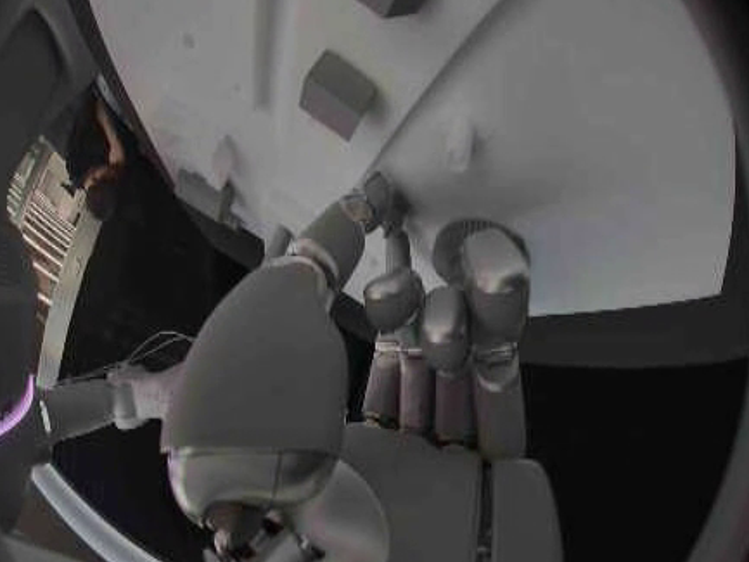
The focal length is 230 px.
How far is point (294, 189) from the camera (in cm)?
17.0
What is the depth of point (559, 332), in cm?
17.7
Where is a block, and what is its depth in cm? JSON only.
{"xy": [334, 92], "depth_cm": 6.4}
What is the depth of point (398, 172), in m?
0.114
